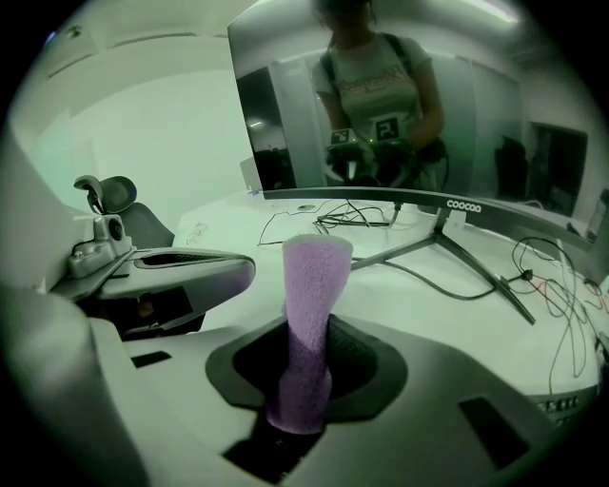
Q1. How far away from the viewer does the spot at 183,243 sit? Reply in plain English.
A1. It's roughly 438 mm from the lens.

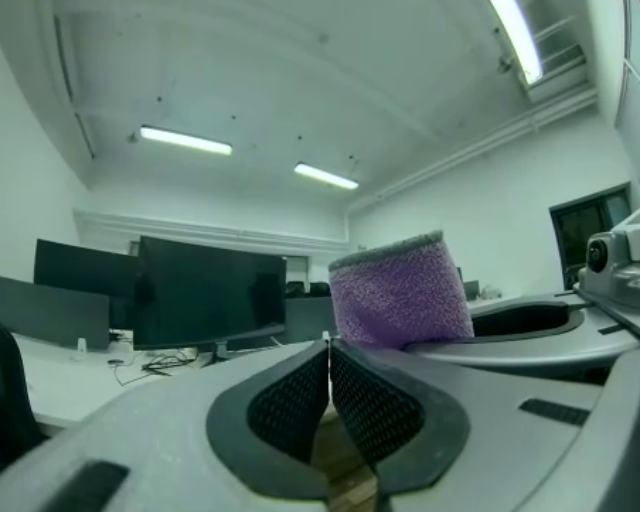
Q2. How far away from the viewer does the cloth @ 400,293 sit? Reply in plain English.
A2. It's roughly 94 mm from the lens.

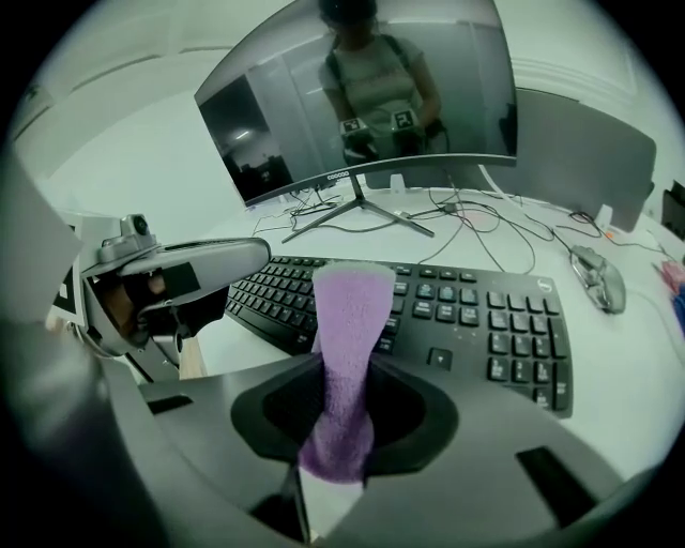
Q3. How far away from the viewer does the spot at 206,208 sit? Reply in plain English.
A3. It's roughly 1237 mm from the lens.

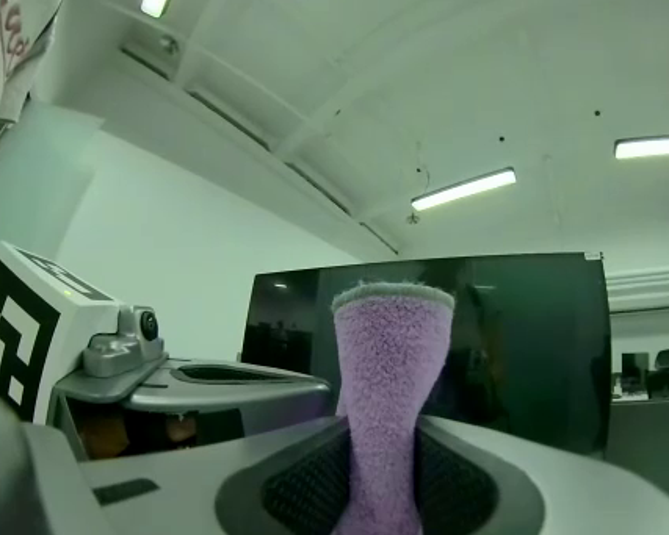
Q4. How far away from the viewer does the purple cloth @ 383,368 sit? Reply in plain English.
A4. It's roughly 89 mm from the lens.

